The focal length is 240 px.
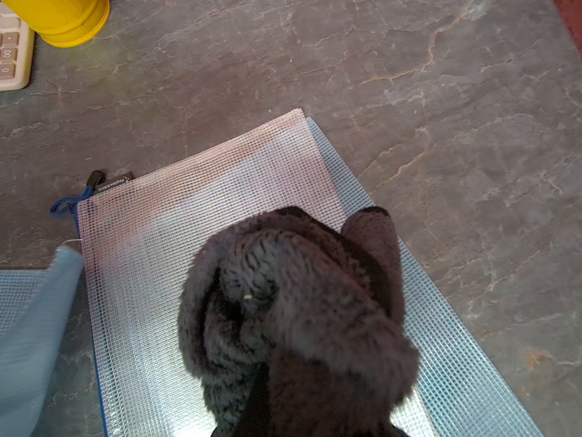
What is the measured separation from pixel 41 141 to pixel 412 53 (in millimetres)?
425

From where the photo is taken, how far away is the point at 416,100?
0.246 meters

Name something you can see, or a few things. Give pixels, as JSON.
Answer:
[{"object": "dark grey cloth", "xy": [299, 302]}]

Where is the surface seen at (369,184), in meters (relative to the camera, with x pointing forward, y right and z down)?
(0.232, 0.076, -0.031)

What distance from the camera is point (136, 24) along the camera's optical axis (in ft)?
1.035

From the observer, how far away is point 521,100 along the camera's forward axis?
0.231 meters

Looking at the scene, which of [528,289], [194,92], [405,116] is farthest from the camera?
[194,92]

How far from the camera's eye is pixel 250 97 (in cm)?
27.1

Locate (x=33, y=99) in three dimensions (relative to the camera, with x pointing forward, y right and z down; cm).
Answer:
(30.6, -30.5, -13.2)

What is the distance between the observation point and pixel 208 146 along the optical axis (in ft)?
0.865

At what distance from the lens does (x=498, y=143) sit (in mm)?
225

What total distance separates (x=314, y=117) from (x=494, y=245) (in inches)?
7.96

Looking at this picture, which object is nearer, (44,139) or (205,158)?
(205,158)

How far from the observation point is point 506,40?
0.815 feet

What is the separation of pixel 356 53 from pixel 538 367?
0.316 m

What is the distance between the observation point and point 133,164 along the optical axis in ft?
0.886

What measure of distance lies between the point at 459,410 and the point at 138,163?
1.178 feet

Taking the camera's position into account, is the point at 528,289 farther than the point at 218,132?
No
